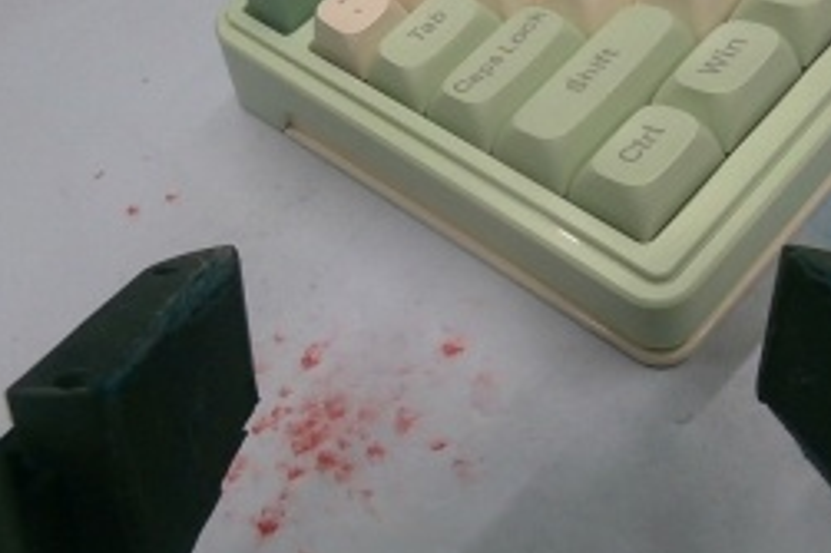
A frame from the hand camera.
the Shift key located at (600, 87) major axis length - 4 centimetres
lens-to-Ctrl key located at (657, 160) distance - 12 centimetres
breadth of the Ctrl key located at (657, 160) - 2 centimetres
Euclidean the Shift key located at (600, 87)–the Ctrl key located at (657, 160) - 2 centimetres
